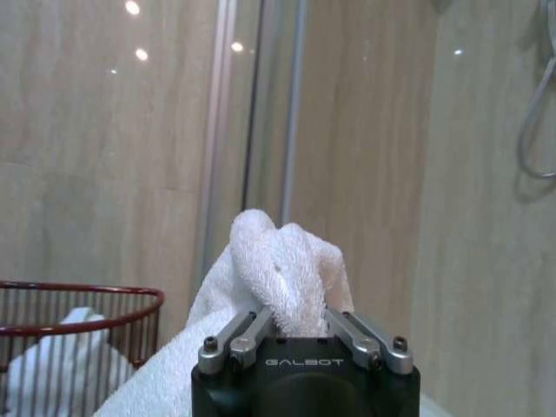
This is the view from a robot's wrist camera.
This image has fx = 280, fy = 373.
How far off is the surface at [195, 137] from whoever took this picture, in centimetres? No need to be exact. 79 cm
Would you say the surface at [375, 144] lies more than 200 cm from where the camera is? no
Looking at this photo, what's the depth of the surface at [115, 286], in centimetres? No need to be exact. 71 cm
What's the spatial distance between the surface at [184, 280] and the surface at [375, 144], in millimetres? 741 mm
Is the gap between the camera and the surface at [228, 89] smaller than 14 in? no
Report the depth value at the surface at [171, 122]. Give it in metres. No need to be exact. 0.77 m
